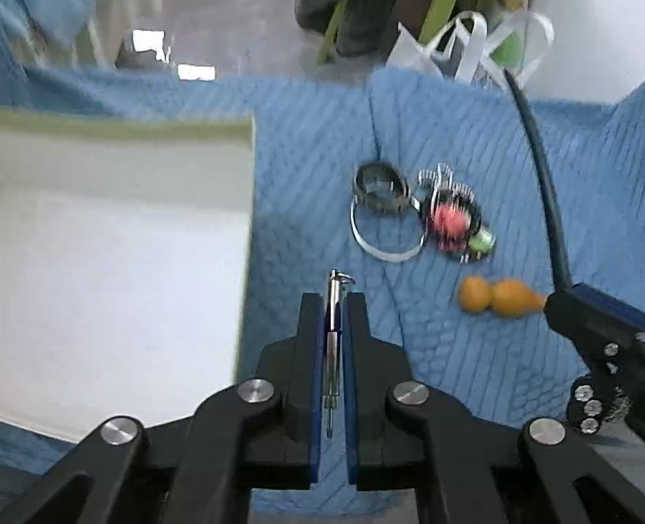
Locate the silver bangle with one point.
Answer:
(384, 238)

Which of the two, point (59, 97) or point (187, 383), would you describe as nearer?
point (187, 383)

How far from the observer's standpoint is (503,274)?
34.9 cm

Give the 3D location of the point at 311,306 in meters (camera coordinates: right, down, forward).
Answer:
(-0.003, 0.012, 0.118)

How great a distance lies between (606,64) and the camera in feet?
1.910

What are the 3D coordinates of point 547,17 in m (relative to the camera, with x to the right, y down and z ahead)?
(0.470, -0.486, 0.715)

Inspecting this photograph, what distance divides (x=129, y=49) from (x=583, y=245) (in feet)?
3.359

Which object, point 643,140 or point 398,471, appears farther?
point 643,140

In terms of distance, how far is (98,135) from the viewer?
22.8 centimetres

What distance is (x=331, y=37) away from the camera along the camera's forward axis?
0.906 metres

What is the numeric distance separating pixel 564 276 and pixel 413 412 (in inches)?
4.95

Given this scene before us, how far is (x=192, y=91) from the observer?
14.55 inches

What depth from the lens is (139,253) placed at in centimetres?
30.1

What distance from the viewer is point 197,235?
1.028 ft

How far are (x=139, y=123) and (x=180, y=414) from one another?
18.1 cm

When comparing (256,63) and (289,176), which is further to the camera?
(256,63)

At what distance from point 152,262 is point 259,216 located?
0.088m

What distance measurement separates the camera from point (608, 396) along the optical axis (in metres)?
0.162
